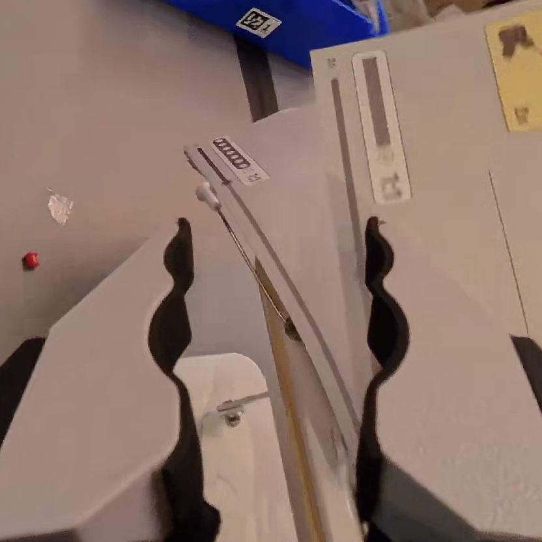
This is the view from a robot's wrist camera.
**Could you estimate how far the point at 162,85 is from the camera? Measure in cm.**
roughly 47.0cm

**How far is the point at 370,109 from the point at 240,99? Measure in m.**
roughly 0.401m

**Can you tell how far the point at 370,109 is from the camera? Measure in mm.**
roughly 165mm

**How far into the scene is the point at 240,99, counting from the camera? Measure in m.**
roughly 0.540m

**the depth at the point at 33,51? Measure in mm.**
roughly 391mm

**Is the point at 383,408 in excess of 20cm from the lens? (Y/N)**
N

